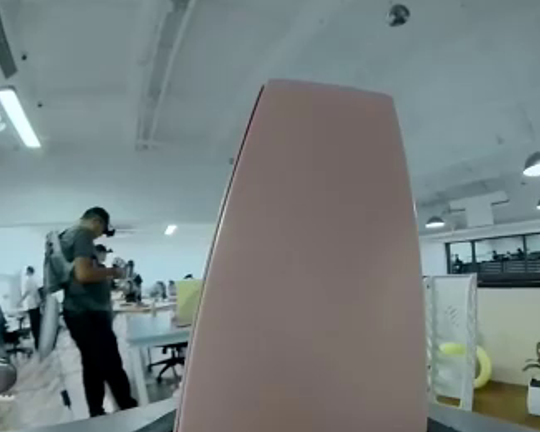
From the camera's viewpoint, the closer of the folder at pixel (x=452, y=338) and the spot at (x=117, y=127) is the folder at pixel (x=452, y=338).
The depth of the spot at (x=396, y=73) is 2.9 m.
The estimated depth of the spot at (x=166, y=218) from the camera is 4.3 m.
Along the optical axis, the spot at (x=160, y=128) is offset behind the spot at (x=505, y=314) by 3.5 m.
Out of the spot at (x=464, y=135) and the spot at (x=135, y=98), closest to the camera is the spot at (x=135, y=98).
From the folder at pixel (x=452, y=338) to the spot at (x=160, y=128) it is 4.4 m.
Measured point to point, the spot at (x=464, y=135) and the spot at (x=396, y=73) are 2.0 m apart.
